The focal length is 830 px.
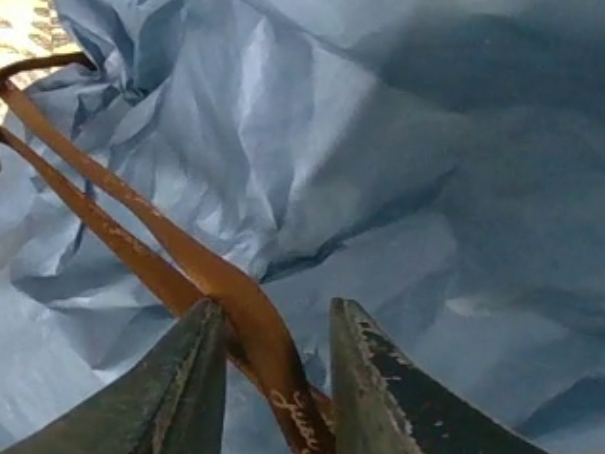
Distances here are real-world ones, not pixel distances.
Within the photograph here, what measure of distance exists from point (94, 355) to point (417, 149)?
0.264ft

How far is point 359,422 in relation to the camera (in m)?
0.10

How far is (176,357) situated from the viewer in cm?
11.0

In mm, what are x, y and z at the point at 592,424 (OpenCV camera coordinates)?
(47, 32, 136)

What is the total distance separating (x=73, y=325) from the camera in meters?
0.18

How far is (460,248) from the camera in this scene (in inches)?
5.90

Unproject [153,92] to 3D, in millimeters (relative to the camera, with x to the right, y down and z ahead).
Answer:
(-32, -29, 176)

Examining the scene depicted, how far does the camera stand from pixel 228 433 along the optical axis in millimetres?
165

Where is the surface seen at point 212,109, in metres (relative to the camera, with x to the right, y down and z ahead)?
(-0.017, -0.023, 0.158)

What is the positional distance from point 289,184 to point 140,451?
8.3 cm

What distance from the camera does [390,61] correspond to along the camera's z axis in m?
0.13

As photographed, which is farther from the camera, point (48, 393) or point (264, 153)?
point (48, 393)

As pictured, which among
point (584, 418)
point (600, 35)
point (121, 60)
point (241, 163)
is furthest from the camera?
point (121, 60)

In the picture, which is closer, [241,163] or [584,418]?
[584,418]

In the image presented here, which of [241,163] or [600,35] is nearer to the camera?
[600,35]

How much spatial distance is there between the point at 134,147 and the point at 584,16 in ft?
0.34

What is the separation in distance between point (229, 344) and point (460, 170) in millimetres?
51

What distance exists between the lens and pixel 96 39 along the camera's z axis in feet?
0.60

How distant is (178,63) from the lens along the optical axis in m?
0.16

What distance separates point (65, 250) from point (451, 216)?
0.09 metres

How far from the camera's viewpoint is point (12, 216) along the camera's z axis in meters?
0.20

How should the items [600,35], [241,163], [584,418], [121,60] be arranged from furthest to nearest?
[121,60] → [241,163] → [584,418] → [600,35]

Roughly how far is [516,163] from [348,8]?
4.0cm
